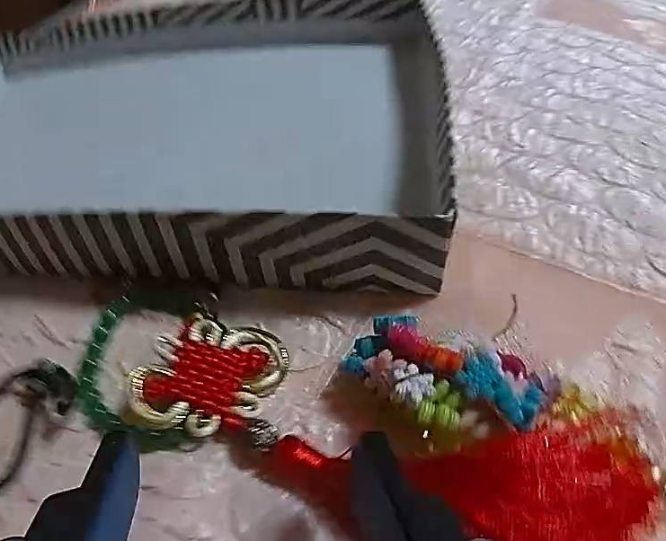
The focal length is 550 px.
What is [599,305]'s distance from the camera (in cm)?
19.1

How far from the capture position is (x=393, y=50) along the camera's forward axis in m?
0.338

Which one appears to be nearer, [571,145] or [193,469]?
[193,469]

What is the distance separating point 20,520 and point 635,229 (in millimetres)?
263

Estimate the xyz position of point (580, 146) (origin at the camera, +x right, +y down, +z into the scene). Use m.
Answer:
(0.130, -0.064, 0.264)

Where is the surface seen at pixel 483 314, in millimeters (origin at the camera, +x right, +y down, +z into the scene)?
(53, 15, 190)

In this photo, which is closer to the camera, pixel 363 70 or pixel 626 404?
pixel 626 404

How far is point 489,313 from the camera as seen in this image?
19.0cm

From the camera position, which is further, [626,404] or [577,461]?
[626,404]

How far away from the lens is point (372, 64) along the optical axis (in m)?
0.326

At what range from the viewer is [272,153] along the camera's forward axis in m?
0.262

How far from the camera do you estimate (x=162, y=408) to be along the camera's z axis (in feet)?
0.515

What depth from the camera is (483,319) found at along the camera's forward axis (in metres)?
0.188

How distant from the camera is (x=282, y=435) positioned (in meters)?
0.158

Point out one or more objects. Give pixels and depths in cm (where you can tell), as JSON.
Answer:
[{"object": "red tassel", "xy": [526, 503], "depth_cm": 12.6}, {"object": "red knot charm", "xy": [211, 378], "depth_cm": 16.1}, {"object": "multicoloured bead bracelet", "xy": [443, 378]}, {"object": "green beaded bracelet", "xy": [93, 360]}]

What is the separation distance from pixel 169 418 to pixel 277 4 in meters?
0.286

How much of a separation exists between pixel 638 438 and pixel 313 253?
0.124m

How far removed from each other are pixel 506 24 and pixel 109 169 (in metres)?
0.307
